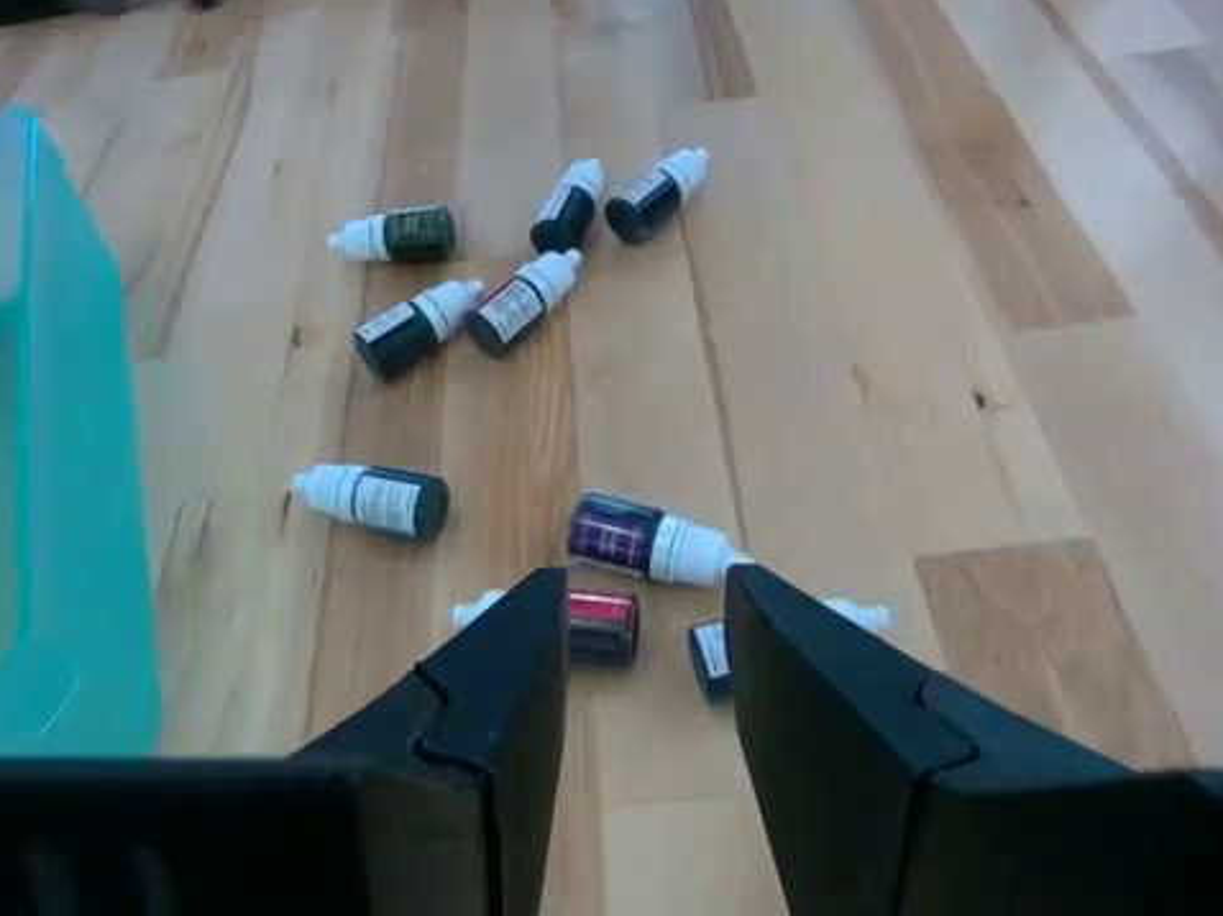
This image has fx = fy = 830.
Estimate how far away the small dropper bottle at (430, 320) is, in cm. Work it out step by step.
Actual size ≈ 4.8 cm
Opposite edges: (363, 360), (482, 291)
Size in the image = √((482 - 363)² + (360 - 291)²) = 138 px
Distance = focal length × actual size / size in the image = 830 × 4.8 / 138 = 28.9 cm
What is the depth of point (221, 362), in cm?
30.6
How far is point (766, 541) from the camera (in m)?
0.230
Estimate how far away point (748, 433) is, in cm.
25.2
